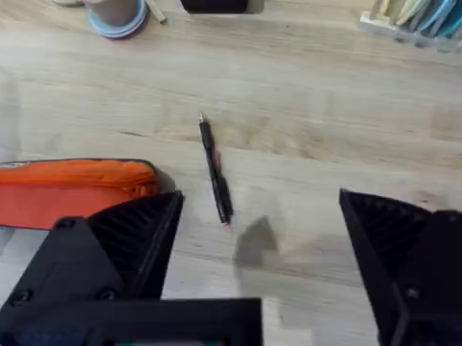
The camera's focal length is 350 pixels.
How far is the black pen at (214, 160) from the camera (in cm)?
44.5
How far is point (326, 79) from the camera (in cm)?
44.4
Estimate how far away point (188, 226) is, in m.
0.41
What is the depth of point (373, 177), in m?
0.41
